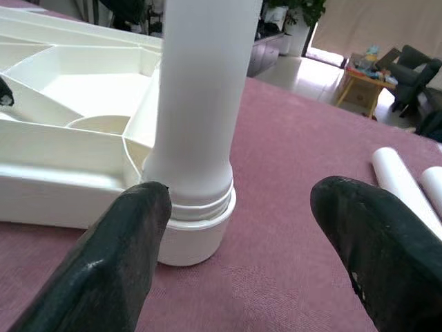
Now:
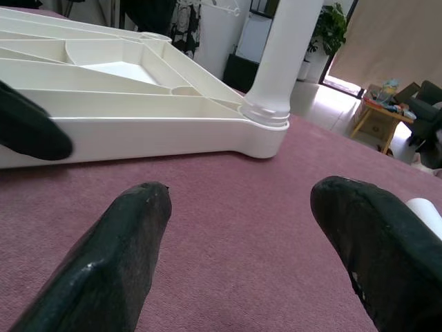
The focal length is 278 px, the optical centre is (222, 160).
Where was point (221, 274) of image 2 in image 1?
hidden
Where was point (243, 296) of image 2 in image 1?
[227, 237]
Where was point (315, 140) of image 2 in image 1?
[294, 106]
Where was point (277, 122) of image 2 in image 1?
moved
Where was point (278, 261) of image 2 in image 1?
[258, 209]
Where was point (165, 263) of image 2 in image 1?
hidden
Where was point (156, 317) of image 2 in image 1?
hidden
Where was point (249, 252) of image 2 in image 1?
hidden
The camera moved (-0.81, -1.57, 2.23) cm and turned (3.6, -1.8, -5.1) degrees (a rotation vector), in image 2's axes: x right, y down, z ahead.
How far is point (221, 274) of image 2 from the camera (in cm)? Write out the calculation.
Same point in image 1: hidden, so can't triangulate
Depth ≈ 16.8 cm
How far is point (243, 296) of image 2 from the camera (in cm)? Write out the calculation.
Same point in image 1: (227, 237)
Lens distortion: small
Corrected for the turn = (227, 237) rotated by (-3.6, 1.8, 5.1) degrees = (228, 257)
Disparity in y = 257 - 296 = -39 px
Pixels from centre = 257 - 160 = 97 px
Depth = (focal length * move down - pixels from centre * move ahead) / disparity = (278 * (-1.57) - 97 * 2.23) / (-39) = (-436.46 - 216.31) / (-39) = -652.77 / (-39) = 16.7 cm
